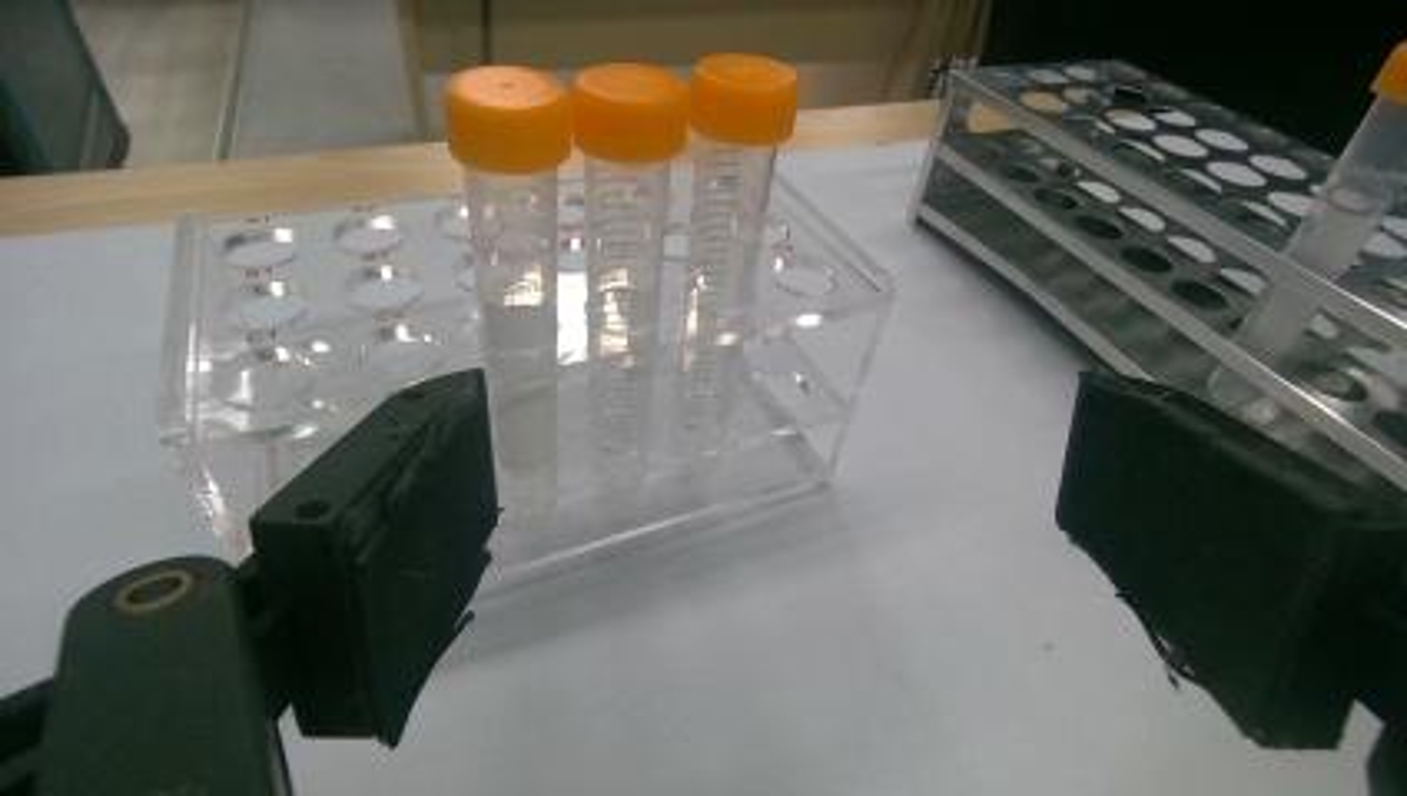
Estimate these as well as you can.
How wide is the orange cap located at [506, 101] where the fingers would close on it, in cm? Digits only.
2.0
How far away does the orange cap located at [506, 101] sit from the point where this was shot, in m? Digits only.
0.116
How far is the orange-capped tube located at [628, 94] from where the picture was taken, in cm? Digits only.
12.3
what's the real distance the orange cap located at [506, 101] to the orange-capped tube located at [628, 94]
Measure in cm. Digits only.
2.1
